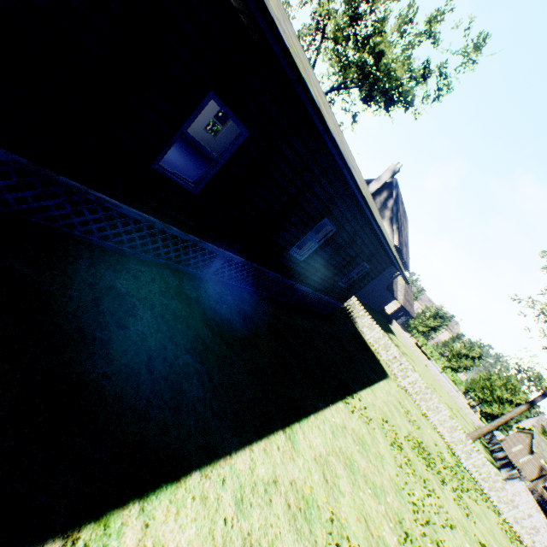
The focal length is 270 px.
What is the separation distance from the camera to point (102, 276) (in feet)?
16.1

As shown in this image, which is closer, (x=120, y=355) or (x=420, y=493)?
(x=120, y=355)

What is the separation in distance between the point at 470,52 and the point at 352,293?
20.1 metres

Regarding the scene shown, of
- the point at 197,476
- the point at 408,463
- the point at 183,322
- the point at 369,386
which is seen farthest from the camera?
the point at 369,386

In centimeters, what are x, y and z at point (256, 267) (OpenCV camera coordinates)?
(-51, -17, 841)

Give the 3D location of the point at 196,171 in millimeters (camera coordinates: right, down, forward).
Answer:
(-3215, -4245, 11367)

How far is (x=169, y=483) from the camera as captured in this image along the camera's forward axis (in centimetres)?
341

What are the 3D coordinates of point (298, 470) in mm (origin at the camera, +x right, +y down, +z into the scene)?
(488, 3810, 5289)

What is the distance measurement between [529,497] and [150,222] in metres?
29.3

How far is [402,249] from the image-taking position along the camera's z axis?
29.7 m

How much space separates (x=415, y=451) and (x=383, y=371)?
6.08m

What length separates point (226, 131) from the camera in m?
15.4

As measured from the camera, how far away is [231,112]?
4672 millimetres

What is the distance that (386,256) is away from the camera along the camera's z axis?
13.5m

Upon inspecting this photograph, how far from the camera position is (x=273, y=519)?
13.6 ft

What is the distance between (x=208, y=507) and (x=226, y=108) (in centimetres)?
590

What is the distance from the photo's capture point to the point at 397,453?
372 inches

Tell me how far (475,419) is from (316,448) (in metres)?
43.6

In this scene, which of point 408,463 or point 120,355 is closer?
point 120,355

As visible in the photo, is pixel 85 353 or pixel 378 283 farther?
pixel 378 283

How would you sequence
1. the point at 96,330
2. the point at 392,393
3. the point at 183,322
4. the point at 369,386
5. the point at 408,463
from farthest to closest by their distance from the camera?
the point at 392,393 > the point at 369,386 > the point at 408,463 > the point at 183,322 > the point at 96,330

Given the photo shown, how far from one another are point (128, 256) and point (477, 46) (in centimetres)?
2880

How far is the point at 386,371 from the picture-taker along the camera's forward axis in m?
17.7
